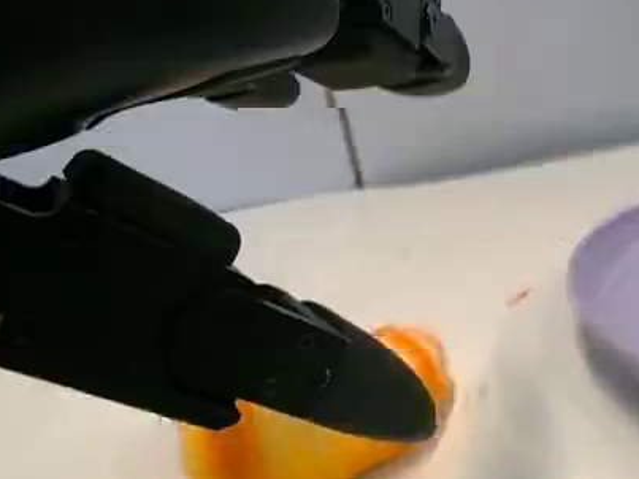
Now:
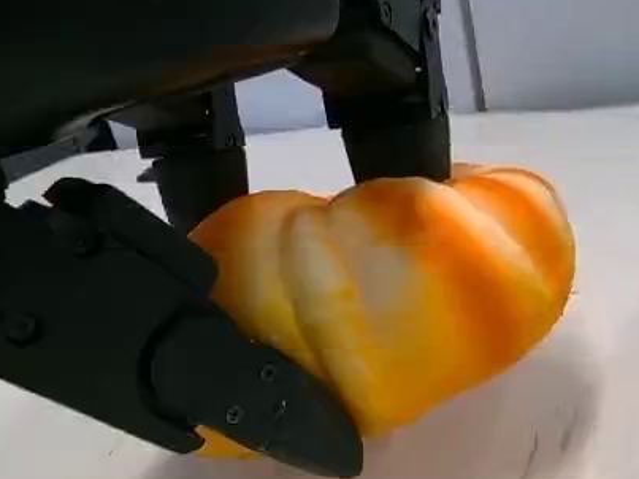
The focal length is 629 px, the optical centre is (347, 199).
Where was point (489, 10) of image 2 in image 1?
[363, 110]
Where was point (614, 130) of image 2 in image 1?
[465, 195]
